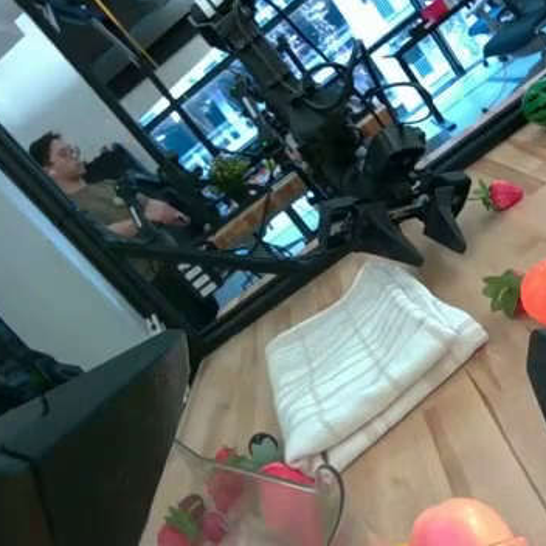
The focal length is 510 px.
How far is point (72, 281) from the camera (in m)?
4.046
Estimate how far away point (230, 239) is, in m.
1.847
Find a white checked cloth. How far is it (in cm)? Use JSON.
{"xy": [369, 354], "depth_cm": 44.3}
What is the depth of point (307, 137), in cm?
54.6
